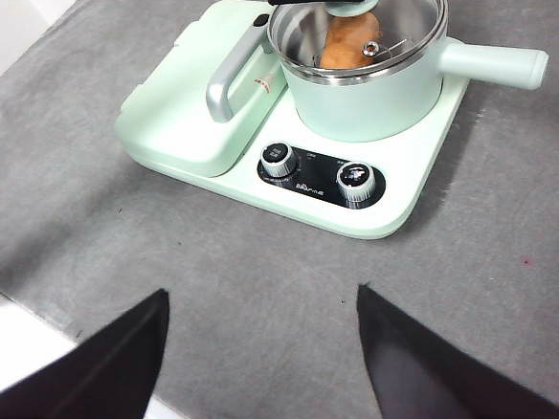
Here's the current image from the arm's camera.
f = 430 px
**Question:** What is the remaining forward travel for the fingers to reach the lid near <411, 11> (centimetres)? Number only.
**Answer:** 34.8

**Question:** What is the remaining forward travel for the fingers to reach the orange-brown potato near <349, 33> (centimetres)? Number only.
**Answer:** 32.2

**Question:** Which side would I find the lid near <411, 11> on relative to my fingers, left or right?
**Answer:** right

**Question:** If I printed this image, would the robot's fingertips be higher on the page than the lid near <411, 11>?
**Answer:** no

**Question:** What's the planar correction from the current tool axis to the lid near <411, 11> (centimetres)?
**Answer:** right: 14.4, up: 9.0

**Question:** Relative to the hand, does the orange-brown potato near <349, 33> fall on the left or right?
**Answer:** right

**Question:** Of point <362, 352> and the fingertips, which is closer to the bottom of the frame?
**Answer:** point <362, 352>

